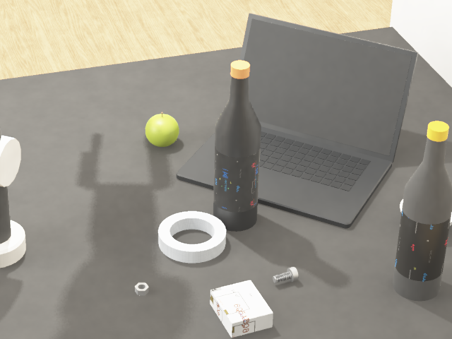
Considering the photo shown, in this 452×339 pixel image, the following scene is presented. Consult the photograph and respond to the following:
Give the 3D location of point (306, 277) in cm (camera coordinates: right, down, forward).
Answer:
(13.0, 17.6, 197.9)

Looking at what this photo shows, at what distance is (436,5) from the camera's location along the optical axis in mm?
2526

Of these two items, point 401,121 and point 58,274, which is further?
point 401,121

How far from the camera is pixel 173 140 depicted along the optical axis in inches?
89.81

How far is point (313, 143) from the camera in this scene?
7.544 feet

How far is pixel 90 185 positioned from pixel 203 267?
0.310m

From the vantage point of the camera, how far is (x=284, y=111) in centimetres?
232.4

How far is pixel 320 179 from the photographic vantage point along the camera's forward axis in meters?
2.198

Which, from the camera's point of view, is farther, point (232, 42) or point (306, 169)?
point (232, 42)

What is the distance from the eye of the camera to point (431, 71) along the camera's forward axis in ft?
8.441

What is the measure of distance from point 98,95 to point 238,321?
0.772m

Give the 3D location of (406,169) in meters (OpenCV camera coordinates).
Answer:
(0.333, 0.001, 2.254)

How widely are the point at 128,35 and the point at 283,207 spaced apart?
2600 millimetres

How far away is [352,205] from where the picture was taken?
83.92 inches

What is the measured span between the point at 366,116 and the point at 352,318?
0.496 metres

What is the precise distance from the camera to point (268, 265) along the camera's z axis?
2.004 m
